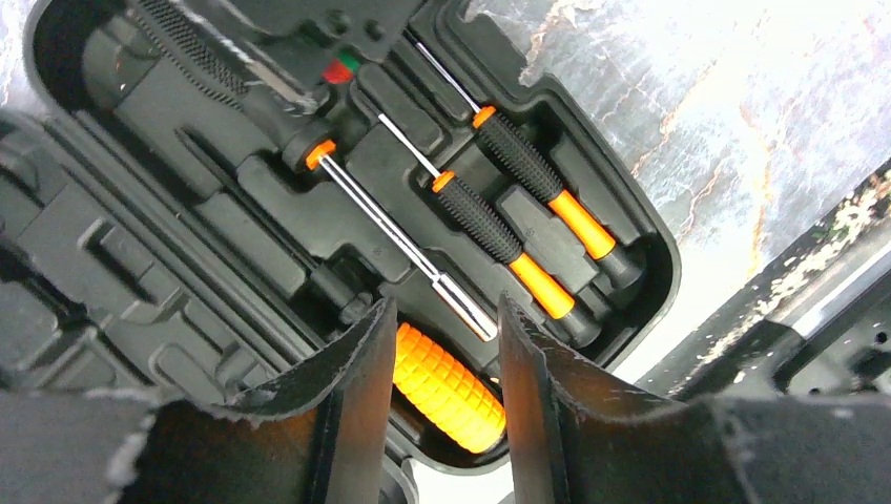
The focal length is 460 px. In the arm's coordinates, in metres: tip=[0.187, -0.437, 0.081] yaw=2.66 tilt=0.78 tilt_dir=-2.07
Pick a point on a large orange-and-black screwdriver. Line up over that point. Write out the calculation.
Large orange-and-black screwdriver: pixel (524, 162)
Going straight down, the gripper lands at: (445, 287)
Error right in the picture ≈ 0.033 m
Error up in the picture ≈ 0.052 m
Picture right, in the arm's axes = (cos(yaw), sin(yaw)) = (cos(2.66), sin(2.66)) = (-0.886, 0.463)
Picture up, in the arm's axes = (-sin(yaw), cos(yaw)) = (-0.463, -0.886)
Move = error right × picture right + error up × picture up = 0.033 × (-0.886, 0.463) + 0.052 × (-0.463, -0.886) = (-0.053, -0.031) m
New position = tip + move = (0.187, -0.437) + (-0.053, -0.031) = (0.134, -0.468) m
Distance to move = √((-0.053)² + (-0.031)²) = 0.061 m
Lined up before moving (within 0.02 m)? 0.061 ≥ 0.02, so no
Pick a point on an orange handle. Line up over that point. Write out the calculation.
Orange handle: pixel (437, 383)
Going straight down, the gripper lands at: (445, 287)
Error right in the picture ≈ -0.004 m
Error up in the picture ≈ -0.039 m
Picture right, in the arm's axes = (cos(yaw), sin(yaw)) = (cos(2.66), sin(2.66)) = (-0.886, 0.463)
Picture up, in the arm's axes = (-sin(yaw), cos(yaw)) = (-0.463, -0.886)
Move = error right × picture right + error up × picture up = -0.004 × (-0.886, 0.463) + (-0.039) × (-0.463, -0.886) = (0.022, 0.033) m
New position = tip + move = (0.187, -0.437) + (0.022, 0.033) = (0.209, -0.404) m
Distance to move = √(0.022² + 0.033²) = 0.040 m
Lined up before moving (within 0.02 m)? 0.040 ≥ 0.02, so no
